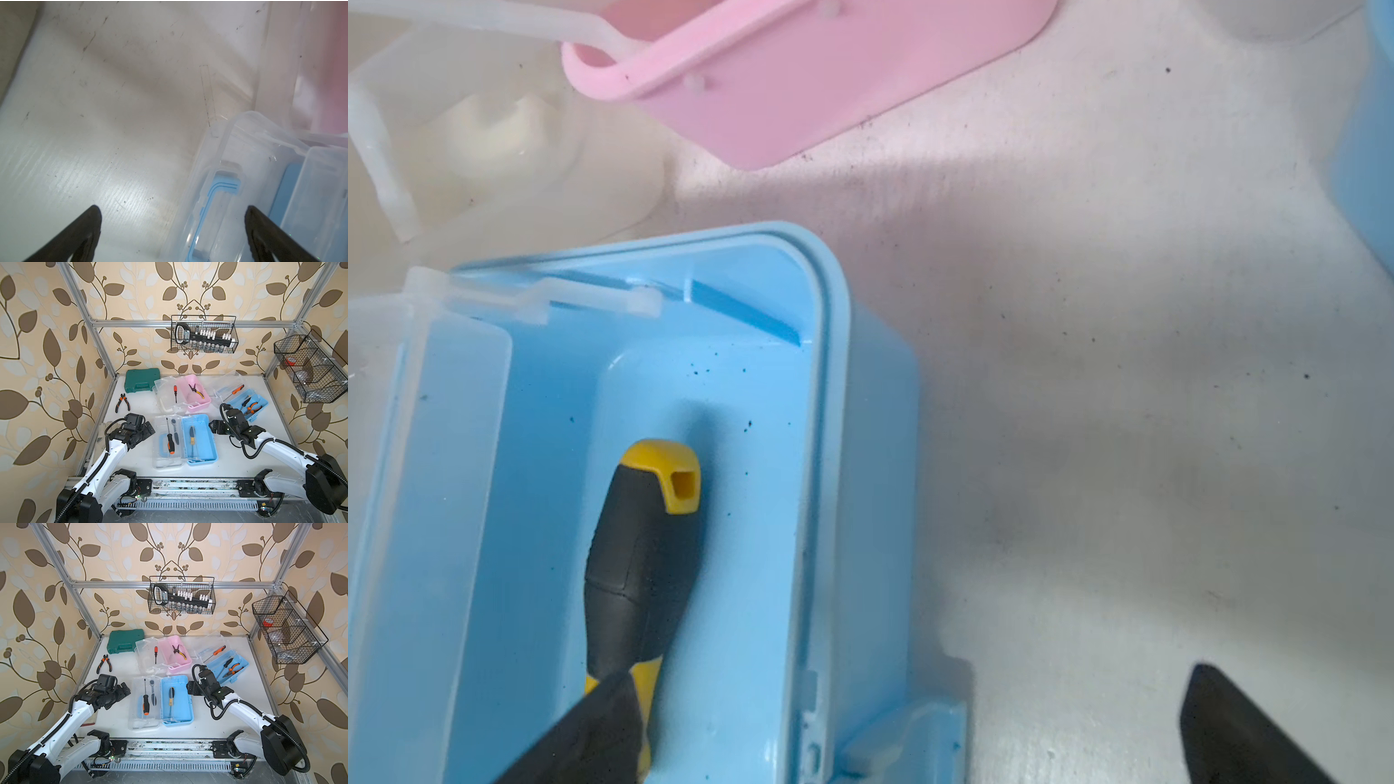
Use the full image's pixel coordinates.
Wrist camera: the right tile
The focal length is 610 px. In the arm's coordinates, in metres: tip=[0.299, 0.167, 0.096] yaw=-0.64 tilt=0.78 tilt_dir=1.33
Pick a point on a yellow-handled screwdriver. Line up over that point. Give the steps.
Yellow-handled screwdriver: pixel (643, 544)
Going straight down, the gripper lands at: (1000, 630)
Gap right in the image ~ -0.106 m
Gap up in the image ~ 0.020 m
Image right, in the arm's axes = (cos(yaw), sin(yaw)) = (cos(-0.64), sin(-0.64)) = (0.802, -0.597)
Image up, in the arm's axes = (-sin(yaw), cos(yaw)) = (0.597, 0.802)
Move = gap right * image right + gap up * image up = -0.106 * (0.802, -0.597) + 0.020 * (0.597, 0.802) = (-0.073, 0.079) m
Goal = tip + move = (0.299, 0.167) + (-0.073, 0.079) = (0.226, 0.246) m
Distance to move = sqrt((-0.073)**2 + 0.079**2) = 0.108 m
Lined up already (within 0.02 m)? 0.108 >= 0.02, so no
